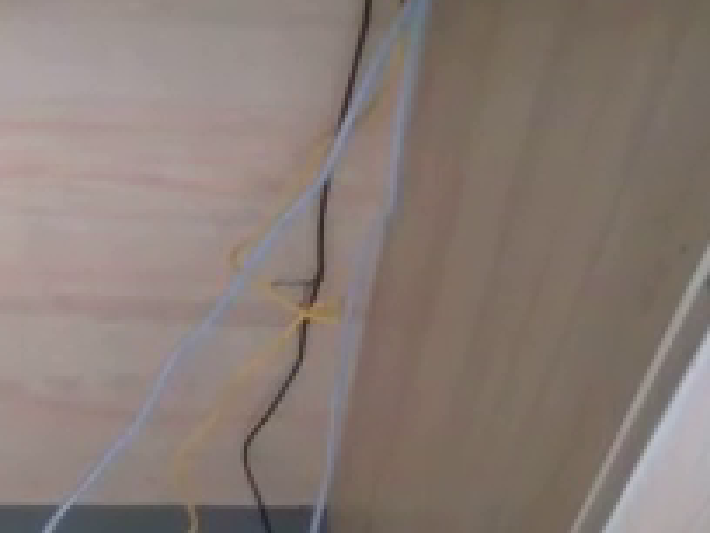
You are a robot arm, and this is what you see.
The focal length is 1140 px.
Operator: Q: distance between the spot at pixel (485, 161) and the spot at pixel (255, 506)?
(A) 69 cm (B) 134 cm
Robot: (A)
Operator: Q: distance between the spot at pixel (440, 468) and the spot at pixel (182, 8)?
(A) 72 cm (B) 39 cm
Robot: (B)
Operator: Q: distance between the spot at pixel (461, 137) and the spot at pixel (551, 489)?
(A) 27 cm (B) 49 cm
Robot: (A)
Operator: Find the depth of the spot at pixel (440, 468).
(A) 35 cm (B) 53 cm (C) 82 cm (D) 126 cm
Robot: (C)
